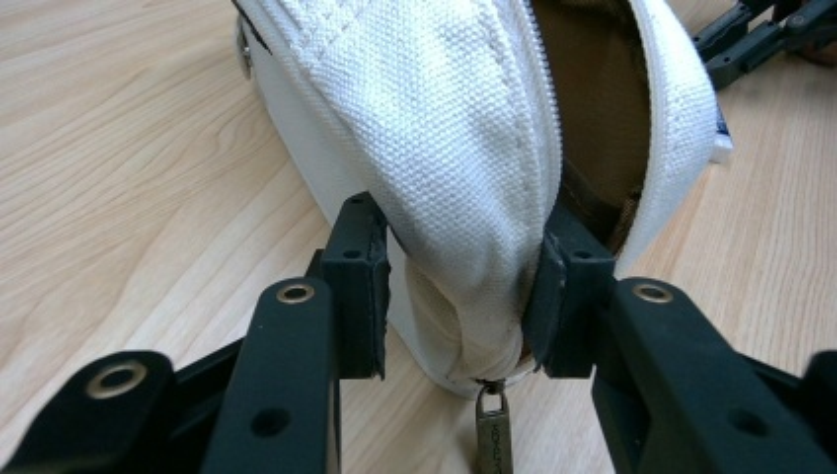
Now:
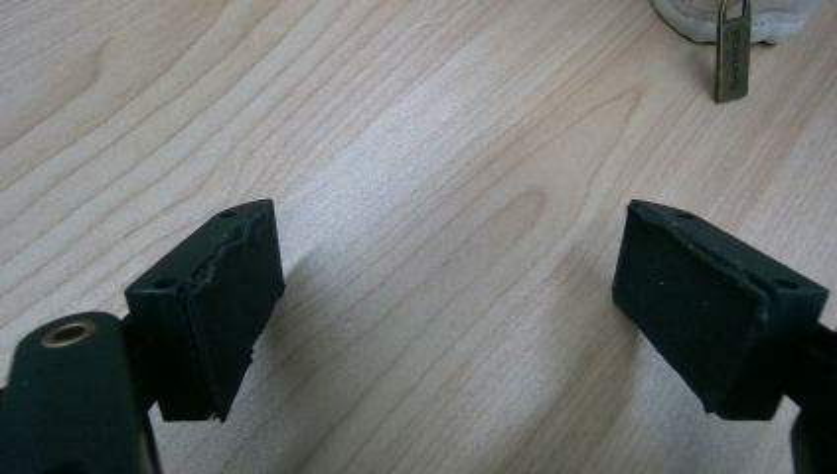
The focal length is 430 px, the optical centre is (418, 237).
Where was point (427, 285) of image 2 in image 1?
out of view
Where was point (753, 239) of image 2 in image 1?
out of view
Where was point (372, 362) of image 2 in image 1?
out of view
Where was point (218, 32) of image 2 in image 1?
out of view
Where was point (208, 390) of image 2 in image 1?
on the gripper
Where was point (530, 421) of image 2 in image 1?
out of view
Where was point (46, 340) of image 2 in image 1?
on the gripper
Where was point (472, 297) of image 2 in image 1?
out of view
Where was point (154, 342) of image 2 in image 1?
on the gripper
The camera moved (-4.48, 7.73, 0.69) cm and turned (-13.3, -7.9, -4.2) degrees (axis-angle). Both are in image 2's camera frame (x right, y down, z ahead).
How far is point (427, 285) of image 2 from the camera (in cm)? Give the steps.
Match in image 1: out of view, so can't triangulate
Depth by eye ≈ 10.3 cm
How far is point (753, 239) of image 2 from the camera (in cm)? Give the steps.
Match in image 1: out of view, so can't triangulate
Depth by eye ≈ 10.8 cm
